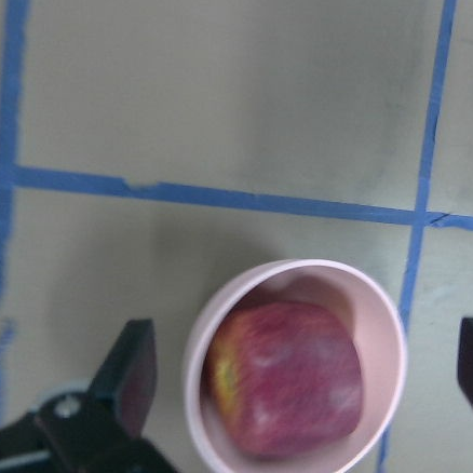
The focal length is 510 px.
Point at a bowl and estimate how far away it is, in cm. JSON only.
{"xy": [330, 284], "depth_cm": 27.8}
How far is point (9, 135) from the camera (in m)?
0.233
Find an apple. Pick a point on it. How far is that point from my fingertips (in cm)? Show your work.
Where the fingertips would meet: pixel (305, 334), depth ≈ 15.9 cm
Apple: pixel (283, 369), depth ≈ 23.2 cm
Ahead = object depth - fingertip depth = 23.2 - 15.9 = 7.3 cm
Right of the fingertips ≈ -0.5 cm
Down from the fingertips ≈ 3.4 cm
Straight-line distance = √(ahead² + right² + down²) = √(7.3² + (-0.5)² + 3.4²) = 8.1 cm
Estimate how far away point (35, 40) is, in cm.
23.2
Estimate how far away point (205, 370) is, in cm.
25.1
